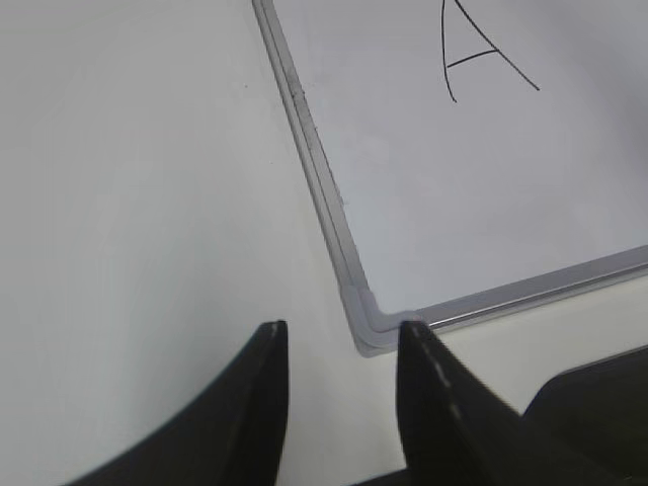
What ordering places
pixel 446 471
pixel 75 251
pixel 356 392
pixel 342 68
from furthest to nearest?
pixel 342 68 > pixel 75 251 > pixel 356 392 > pixel 446 471

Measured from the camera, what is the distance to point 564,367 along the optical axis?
1.043 feet

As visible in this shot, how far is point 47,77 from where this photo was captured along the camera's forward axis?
48.5cm

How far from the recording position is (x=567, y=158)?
0.389 metres

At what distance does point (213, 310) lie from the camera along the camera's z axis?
13.95 inches

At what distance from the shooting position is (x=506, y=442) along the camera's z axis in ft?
0.228

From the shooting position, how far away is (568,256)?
0.350m

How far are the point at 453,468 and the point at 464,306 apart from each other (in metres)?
0.281

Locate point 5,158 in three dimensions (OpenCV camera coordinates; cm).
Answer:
(-27.8, -5.9, 43.8)

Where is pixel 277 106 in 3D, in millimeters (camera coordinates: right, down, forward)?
(-41, -107, 444)

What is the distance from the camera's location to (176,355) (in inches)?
13.41

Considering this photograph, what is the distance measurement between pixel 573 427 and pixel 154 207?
0.331m

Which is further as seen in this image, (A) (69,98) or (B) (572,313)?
(A) (69,98)

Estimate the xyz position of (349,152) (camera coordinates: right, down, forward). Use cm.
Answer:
(2.1, -6.1, 40.8)

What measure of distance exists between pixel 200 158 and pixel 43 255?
142mm

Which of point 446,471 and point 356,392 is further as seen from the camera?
point 356,392

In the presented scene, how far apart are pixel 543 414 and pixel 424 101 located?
0.845 ft

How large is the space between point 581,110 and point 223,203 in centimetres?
30.1

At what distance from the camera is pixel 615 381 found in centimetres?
30.8

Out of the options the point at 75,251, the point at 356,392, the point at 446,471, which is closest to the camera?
the point at 446,471

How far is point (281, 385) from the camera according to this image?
0.110m

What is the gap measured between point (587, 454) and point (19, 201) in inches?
17.61

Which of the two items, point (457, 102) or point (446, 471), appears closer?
point (446, 471)
